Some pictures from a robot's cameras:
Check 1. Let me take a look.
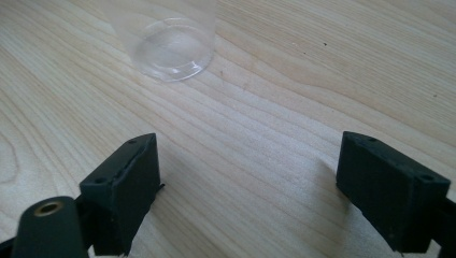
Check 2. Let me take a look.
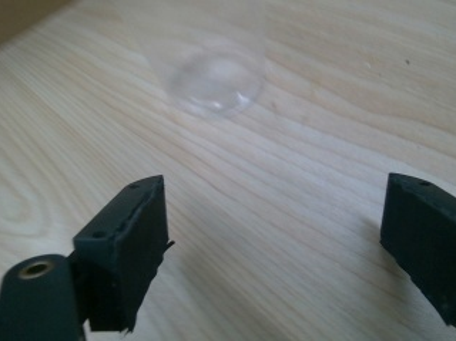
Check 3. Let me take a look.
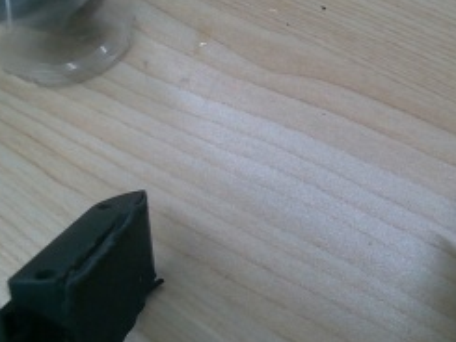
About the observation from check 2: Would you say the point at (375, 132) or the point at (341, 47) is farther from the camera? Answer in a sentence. The point at (341, 47) is farther.
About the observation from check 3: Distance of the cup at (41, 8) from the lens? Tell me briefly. Maybe 11.9 cm.
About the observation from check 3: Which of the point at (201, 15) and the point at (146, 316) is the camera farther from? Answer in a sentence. I'd go with the point at (201, 15).
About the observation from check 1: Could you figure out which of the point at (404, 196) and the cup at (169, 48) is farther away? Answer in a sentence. That would be the cup at (169, 48).
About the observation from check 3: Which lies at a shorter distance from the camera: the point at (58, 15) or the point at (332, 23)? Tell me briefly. Should be the point at (58, 15).
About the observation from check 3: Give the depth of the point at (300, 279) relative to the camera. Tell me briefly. 9.9 cm, roughly.
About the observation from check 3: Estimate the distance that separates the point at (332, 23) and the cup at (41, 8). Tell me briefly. Estimated: 9.2 cm.
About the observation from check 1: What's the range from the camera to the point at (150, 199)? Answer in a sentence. That's 8.2 cm.
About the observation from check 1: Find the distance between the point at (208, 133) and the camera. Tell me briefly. Around 11.4 cm.
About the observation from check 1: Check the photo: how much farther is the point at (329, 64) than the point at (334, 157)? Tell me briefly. Around 2.8 cm, I think.
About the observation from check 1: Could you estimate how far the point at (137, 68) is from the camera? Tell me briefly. Maybe 12.9 cm.
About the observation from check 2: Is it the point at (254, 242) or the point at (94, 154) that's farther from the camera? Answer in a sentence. The point at (94, 154) lies farther out.
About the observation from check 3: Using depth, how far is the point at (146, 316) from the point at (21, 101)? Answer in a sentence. The distance is about 8.3 cm.
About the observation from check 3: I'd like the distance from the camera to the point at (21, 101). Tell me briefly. Approximately 13.8 cm.
